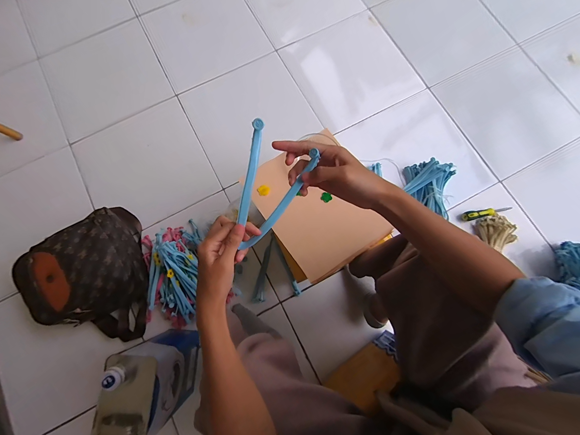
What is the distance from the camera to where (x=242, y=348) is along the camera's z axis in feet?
1.35

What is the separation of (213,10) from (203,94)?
1.175ft

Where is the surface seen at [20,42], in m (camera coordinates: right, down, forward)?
(-1.142, -0.741, 1.089)

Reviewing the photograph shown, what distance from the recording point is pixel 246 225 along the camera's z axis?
329 millimetres

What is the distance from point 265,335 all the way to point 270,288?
304 millimetres

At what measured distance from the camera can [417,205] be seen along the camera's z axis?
316mm

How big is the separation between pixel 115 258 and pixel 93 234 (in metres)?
0.08

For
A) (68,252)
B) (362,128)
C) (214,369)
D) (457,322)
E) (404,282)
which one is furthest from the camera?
(362,128)

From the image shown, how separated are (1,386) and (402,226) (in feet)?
3.61

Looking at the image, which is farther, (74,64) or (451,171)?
(74,64)

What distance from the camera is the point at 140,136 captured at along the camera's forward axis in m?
0.89

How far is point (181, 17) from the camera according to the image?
3.213ft

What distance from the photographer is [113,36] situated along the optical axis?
0.91 metres

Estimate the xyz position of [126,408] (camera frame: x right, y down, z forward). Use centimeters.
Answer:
(-31.6, 36.9, 49.6)

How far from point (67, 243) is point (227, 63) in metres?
0.76

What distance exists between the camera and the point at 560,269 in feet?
2.30

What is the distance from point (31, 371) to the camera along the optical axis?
76.6cm

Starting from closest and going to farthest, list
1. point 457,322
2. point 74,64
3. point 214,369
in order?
1. point 214,369
2. point 457,322
3. point 74,64

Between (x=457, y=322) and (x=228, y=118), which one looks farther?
(x=228, y=118)

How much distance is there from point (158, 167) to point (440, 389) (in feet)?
3.18

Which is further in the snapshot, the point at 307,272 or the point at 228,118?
the point at 228,118

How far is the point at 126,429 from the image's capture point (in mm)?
479

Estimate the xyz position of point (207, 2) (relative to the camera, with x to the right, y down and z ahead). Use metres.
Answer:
(-0.313, -0.811, 0.970)
